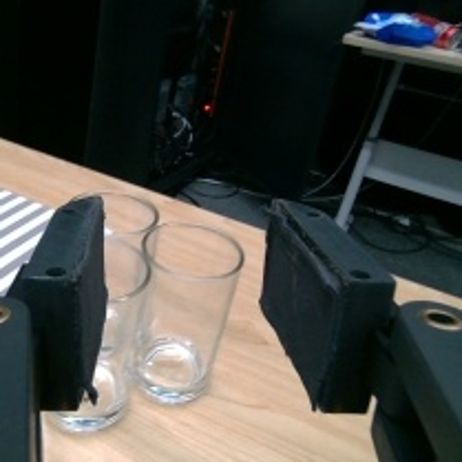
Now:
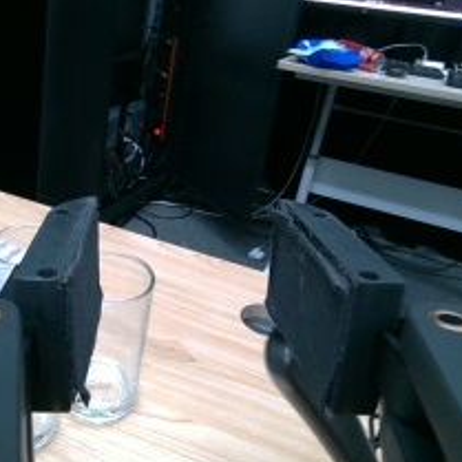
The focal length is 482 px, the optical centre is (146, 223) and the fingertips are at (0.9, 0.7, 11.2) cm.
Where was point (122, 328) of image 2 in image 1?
[195, 306]
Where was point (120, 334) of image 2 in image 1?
[193, 313]
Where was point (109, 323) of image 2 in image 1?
[180, 301]
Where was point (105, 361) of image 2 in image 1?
[178, 340]
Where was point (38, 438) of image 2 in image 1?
[109, 417]
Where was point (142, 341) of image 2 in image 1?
[221, 321]
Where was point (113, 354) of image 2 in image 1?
[187, 334]
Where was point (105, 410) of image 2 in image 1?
[177, 390]
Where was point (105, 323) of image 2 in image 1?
[173, 302]
